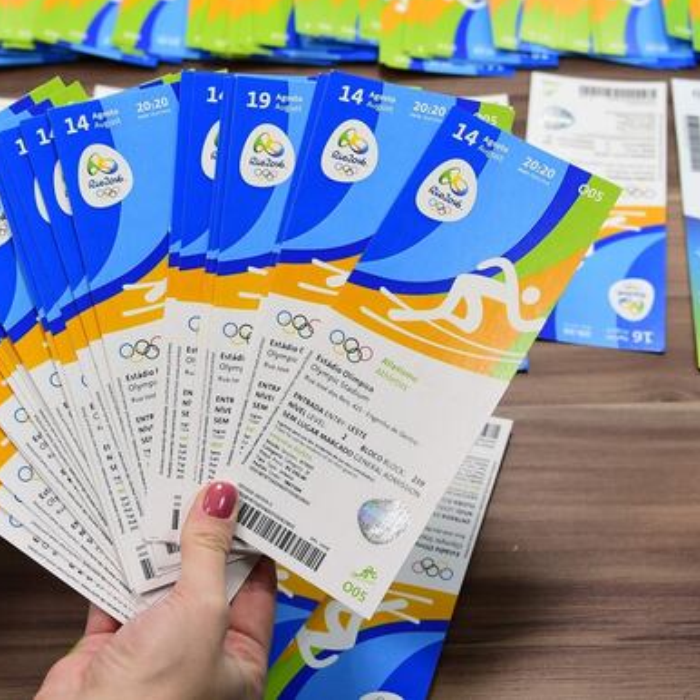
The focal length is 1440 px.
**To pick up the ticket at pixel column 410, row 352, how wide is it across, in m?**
I'd say 0.073 metres.

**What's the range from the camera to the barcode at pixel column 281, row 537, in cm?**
Around 56.0 centimetres.

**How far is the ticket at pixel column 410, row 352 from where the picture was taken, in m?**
The camera is 0.567 metres from the ticket at pixel column 410, row 352.

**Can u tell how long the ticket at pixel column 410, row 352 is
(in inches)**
I'd put the ticket at pixel column 410, row 352 at 7.5 inches.

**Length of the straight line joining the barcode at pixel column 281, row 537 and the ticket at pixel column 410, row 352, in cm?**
Roughly 8.8 centimetres in a straight line.

